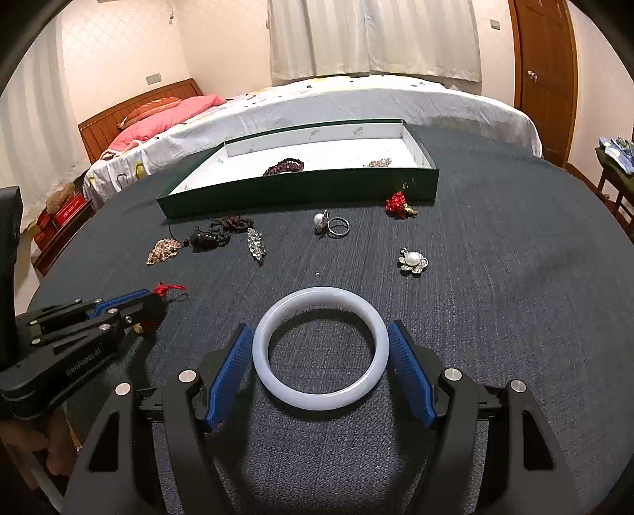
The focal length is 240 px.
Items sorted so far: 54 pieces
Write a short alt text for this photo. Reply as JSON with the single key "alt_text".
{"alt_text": "A gripper with blue pads reaches around a pale bangle on a dark cloth, with jewelry, an open box and a bed beyond."}
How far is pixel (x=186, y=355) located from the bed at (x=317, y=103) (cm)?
roughly 61.9 cm
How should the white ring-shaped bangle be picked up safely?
Close the padded jaws gently on its outer sides and lift it slowly, since it may be brittle.
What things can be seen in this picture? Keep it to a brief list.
Bangle, gripper, jewelry, open box, dark cloth, bed, curtains, door
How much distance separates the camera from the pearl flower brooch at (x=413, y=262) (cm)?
It's roughly 15.8 cm from the lens.
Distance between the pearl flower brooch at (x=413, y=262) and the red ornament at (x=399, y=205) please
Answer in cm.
About 6.3 cm, straight-line.
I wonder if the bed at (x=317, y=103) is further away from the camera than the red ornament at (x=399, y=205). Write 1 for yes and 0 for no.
1
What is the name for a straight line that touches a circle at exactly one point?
It is called a tangent.
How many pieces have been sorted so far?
54 pieces
